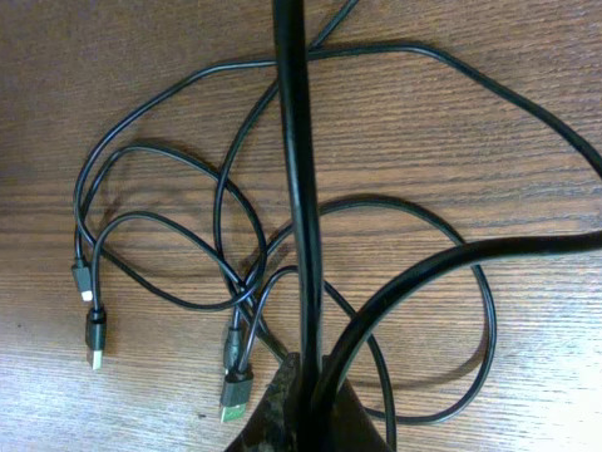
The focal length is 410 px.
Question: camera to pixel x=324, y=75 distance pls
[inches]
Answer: Close to 6.8 inches.

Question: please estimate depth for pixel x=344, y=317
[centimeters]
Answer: About 18.8 centimeters from the camera.

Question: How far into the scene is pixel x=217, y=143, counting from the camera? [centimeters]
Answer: I'd estimate 19.5 centimeters.

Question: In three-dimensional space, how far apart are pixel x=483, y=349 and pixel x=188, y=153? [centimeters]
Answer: Best guess: 16.2 centimeters.

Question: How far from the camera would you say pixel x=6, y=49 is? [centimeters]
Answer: About 22.8 centimeters.

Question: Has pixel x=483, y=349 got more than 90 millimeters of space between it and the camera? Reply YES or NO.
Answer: YES

